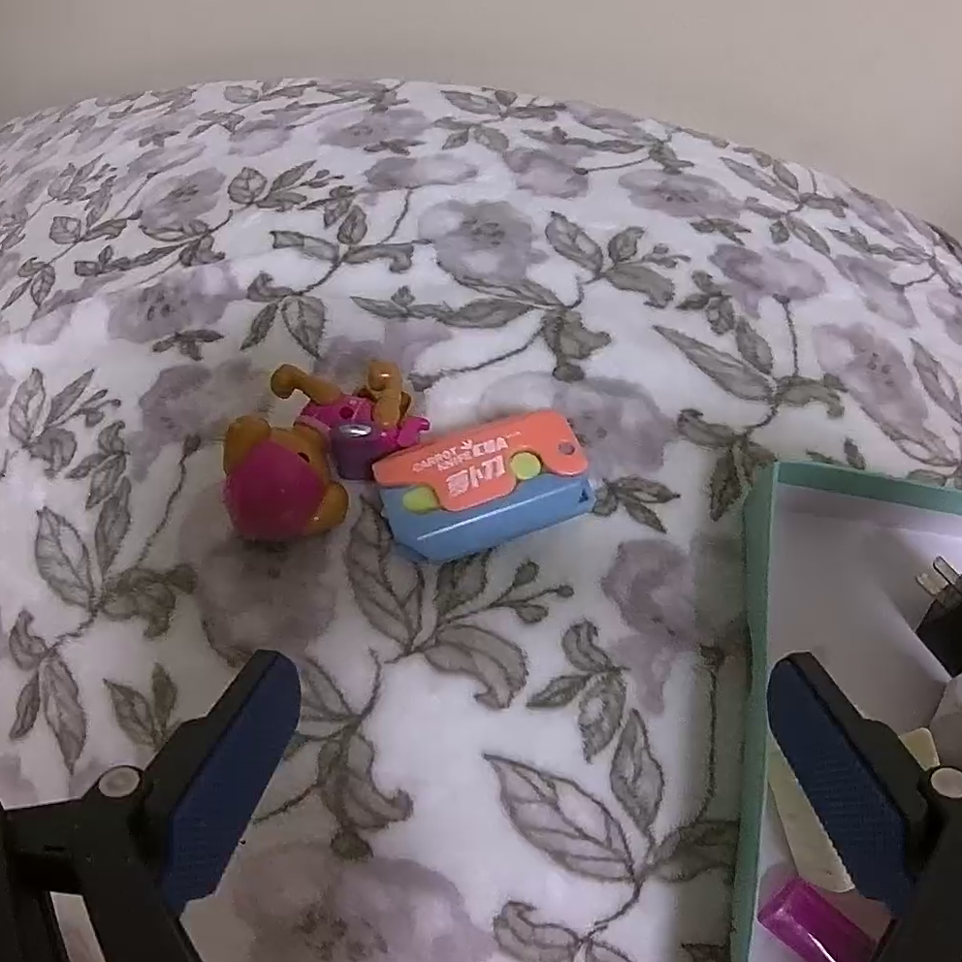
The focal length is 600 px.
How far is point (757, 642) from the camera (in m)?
0.17
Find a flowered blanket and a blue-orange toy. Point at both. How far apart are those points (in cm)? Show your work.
Flowered blanket: at (481, 875), depth ≈ 14.9 cm
Blue-orange toy: at (475, 489), depth ≈ 18.8 cm
Gap across the image ≈ 11.3 cm
Depth gap = 18.8 - 14.9 = 3.9 cm
Distance = √(gap across the image² + depth gap²) = √(11.3² + 3.9²) = 12.0 cm
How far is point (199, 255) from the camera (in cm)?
26.5
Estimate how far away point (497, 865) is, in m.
0.15
